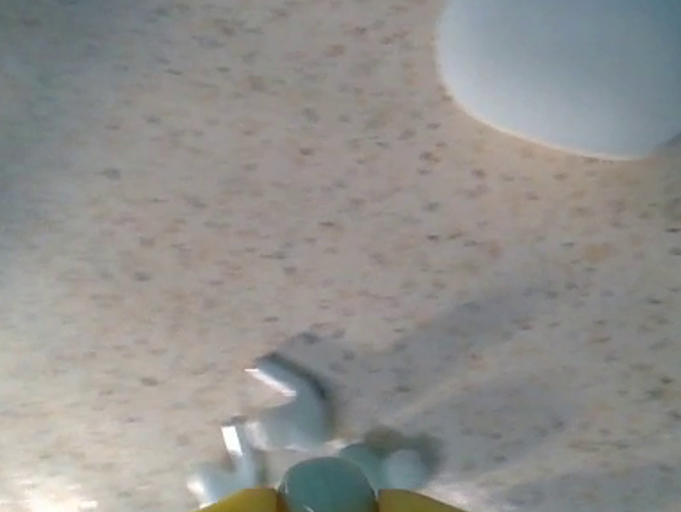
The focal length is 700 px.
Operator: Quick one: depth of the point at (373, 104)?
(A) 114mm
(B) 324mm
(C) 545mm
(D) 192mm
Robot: D
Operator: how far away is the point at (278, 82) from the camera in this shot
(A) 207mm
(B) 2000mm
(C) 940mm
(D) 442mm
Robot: A
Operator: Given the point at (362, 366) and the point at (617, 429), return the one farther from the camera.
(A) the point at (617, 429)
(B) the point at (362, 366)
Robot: B
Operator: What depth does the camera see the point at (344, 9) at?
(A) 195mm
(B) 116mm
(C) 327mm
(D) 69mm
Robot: A
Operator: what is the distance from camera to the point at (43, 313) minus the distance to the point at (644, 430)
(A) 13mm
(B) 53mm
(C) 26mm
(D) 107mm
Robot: D
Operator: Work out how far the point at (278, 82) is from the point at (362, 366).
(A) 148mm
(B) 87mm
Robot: B
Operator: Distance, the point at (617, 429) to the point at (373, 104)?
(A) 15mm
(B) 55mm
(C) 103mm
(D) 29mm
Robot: C
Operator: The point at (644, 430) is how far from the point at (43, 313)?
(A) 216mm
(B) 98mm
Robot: A
